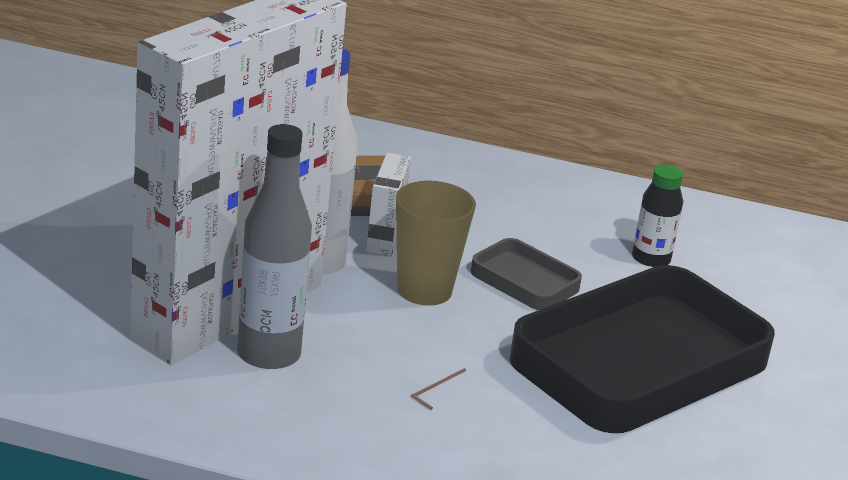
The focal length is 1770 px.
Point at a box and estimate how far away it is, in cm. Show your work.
Position in the image: (386, 203)
Edge pixels: (377, 253), (396, 154)
Size in pixels = √((396 − 377)² + (253 − 154)²) = 101 px
Real size ≈ 10.6 cm
Depth = focal length × real size / size in pixels = 1770 × 10.6 / 101 = 185.8 cm
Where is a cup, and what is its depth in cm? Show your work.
Position in the image: (431, 239)
Edge pixels: (436, 181), (436, 304)
Size in pixels = 304 − 181 = 123 px
Real size ≈ 12.2 cm
Depth = focal length × real size / size in pixels = 1770 × 12.2 / 123 = 175.6 cm
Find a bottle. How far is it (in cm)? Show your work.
Position in the image: (275, 259)
Edge pixels: (244, 243), (309, 249)
Size in pixels = √((309 − 244)² + (249 − 243)²) = 65 px
Real size ≈ 5.8 cm
Depth = focal length × real size / size in pixels = 1770 × 5.8 / 65 = 157.9 cm
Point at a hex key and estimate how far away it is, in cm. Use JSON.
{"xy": [433, 385], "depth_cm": 163.5}
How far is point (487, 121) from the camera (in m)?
2.315
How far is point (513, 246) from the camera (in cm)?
185.2
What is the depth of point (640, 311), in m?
1.781
